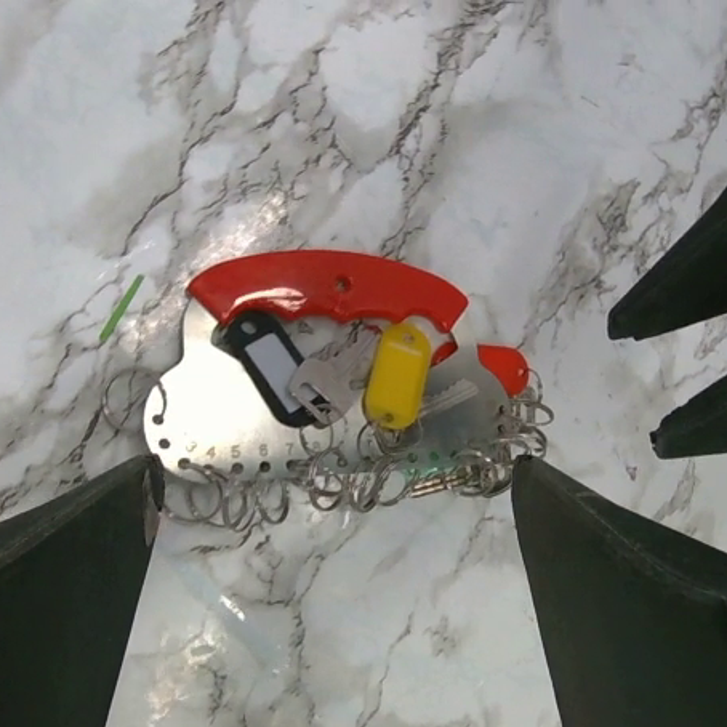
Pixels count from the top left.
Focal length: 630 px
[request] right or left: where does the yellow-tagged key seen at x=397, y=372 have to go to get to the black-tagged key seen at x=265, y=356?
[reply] Left.
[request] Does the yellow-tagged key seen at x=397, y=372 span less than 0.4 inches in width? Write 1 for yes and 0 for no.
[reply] 0
